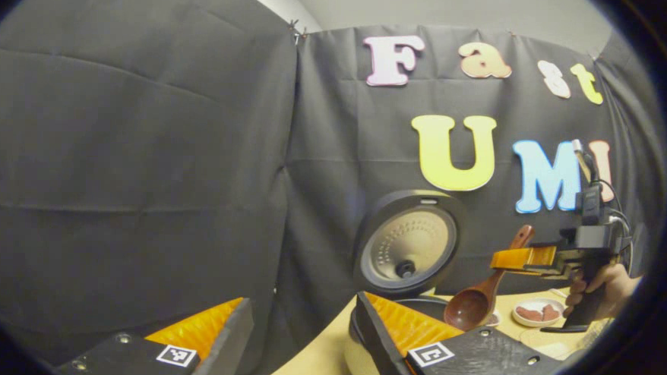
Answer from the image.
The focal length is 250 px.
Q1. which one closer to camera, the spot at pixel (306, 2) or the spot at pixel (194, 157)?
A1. the spot at pixel (194, 157)

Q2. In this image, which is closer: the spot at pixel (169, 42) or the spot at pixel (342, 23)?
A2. the spot at pixel (169, 42)

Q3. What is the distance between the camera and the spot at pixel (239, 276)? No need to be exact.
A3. 0.80 meters

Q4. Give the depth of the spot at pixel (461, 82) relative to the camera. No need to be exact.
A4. 0.91 meters

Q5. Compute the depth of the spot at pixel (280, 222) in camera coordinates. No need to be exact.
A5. 1.03 meters

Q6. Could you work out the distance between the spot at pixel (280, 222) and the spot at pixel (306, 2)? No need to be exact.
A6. 3.11 meters

